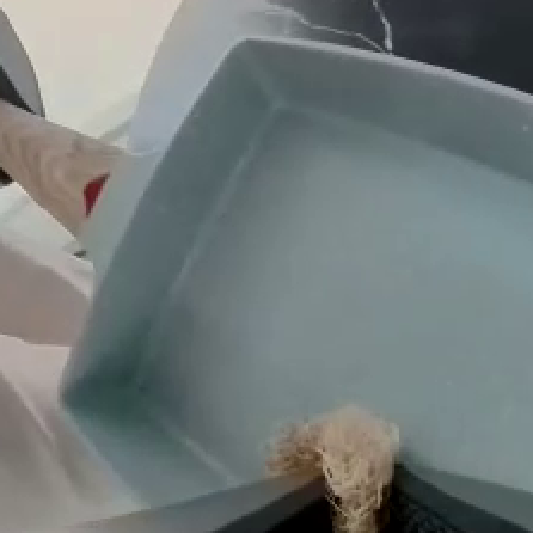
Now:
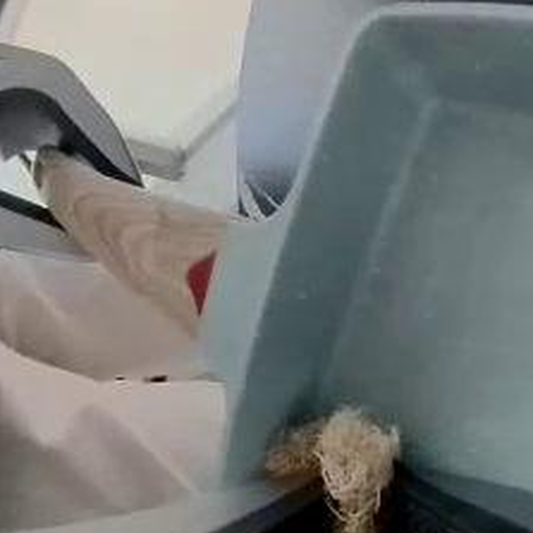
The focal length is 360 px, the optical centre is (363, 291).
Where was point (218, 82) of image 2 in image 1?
[133, 84]
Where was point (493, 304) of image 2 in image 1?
[274, 231]
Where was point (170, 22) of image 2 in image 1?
[102, 15]
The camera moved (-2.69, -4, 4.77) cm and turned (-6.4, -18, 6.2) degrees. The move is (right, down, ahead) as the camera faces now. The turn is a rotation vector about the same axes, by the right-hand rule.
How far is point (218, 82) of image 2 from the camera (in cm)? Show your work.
In image 1: (133, 84)
Lens distortion: too large to triangulate
Estimated depth ≈ 97.6 cm
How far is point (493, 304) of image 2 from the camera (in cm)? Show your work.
In image 1: (274, 231)
Lens distortion: small
Without the rotation = (274, 231) rotated by (6.4, 18, -6.2) degrees = (380, 195)
Parallax in x = 380 - 493 = -113 px
Pixels from centre = 380 - 363 = 17 px
Depth = (focal length · move right - pixels from centre · move ahead) / parallax = (360 · (-2.69) - 17 · 4.77) / (-113) = (-968.4 - 81.09) / (-113) = -1049.49 / (-113) = 9.3 cm
